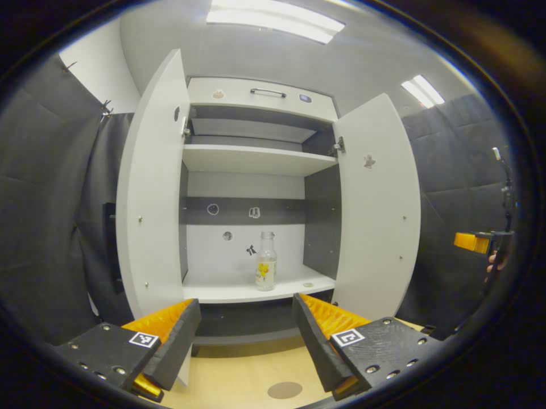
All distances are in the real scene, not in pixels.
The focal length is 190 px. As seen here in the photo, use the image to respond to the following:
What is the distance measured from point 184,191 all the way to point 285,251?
0.514 metres

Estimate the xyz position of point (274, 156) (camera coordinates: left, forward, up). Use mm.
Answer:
(-8, 546, 169)

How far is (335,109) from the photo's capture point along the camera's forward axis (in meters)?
0.592

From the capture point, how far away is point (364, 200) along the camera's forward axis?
1.503 feet

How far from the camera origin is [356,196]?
0.490 metres

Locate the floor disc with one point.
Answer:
[285, 390]

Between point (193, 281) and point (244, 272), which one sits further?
point (244, 272)

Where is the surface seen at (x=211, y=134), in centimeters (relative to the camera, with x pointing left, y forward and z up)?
(25.2, 69.6, 34.6)

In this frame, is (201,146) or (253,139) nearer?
(201,146)

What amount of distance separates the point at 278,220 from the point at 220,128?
19.64 inches

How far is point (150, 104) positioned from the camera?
160 millimetres

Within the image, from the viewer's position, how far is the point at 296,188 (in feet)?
2.693

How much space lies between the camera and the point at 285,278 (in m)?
0.624

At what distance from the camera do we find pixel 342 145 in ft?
1.782

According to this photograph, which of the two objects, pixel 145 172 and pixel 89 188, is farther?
pixel 89 188

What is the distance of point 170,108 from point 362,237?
0.567m

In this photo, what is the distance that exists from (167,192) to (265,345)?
56.5 centimetres

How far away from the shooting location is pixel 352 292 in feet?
1.467
